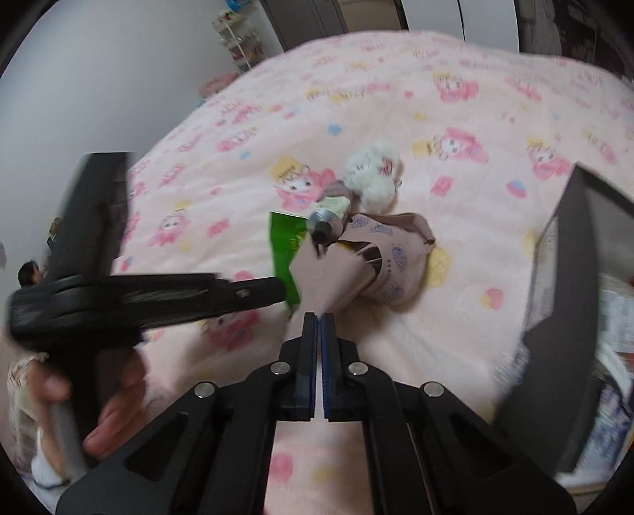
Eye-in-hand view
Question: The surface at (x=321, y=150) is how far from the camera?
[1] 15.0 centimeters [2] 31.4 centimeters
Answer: 2

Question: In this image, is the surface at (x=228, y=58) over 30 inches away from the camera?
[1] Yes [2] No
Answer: 1

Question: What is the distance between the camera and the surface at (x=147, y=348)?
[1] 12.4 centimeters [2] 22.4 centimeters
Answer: 2

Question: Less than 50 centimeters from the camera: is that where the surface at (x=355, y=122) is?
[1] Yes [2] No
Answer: 1

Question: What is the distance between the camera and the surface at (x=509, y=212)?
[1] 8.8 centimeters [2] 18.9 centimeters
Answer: 2

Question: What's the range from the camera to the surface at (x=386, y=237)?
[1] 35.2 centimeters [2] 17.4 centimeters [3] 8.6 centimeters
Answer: 2

